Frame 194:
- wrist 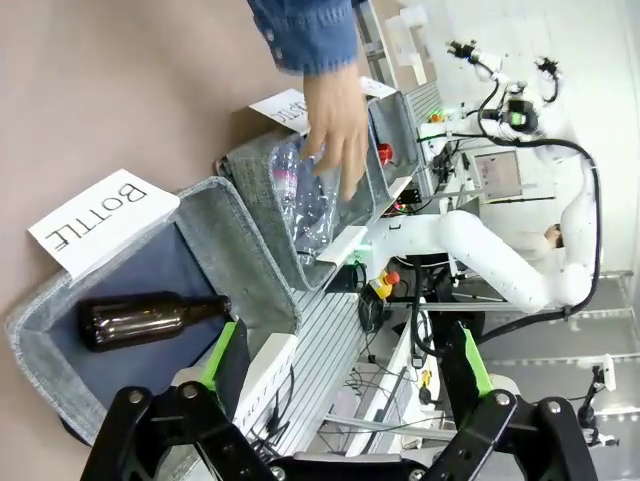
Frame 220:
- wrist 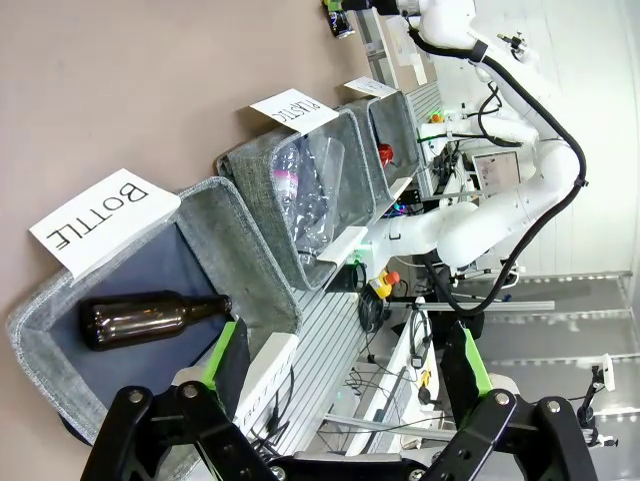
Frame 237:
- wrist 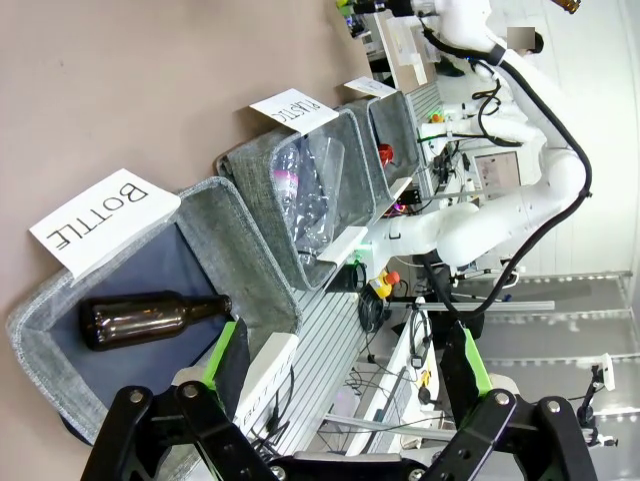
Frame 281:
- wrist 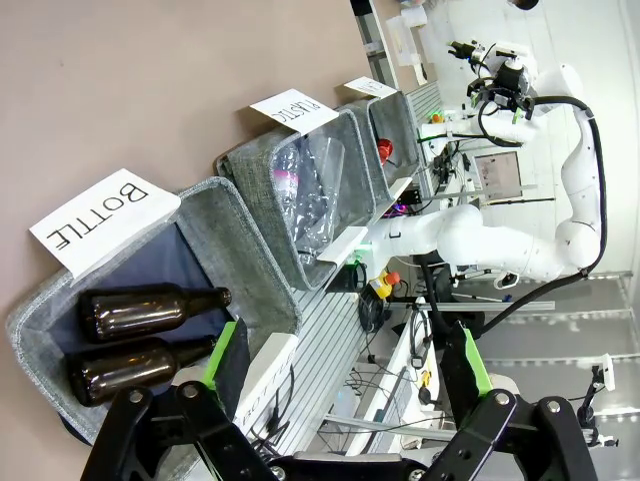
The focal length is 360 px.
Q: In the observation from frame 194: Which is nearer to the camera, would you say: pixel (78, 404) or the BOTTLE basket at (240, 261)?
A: pixel (78, 404)
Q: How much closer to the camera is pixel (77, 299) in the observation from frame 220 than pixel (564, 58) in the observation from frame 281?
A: 75.7in
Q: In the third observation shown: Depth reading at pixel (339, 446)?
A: 35.6in
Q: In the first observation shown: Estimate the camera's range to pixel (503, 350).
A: 107.0in
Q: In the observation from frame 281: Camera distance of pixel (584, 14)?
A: 75.8in
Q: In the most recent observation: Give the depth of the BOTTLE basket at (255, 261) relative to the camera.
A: 17.4in
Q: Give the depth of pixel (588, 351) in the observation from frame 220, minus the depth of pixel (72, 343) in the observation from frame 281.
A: 80.5in
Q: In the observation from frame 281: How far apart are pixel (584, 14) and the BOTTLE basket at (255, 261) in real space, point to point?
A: 129.5in
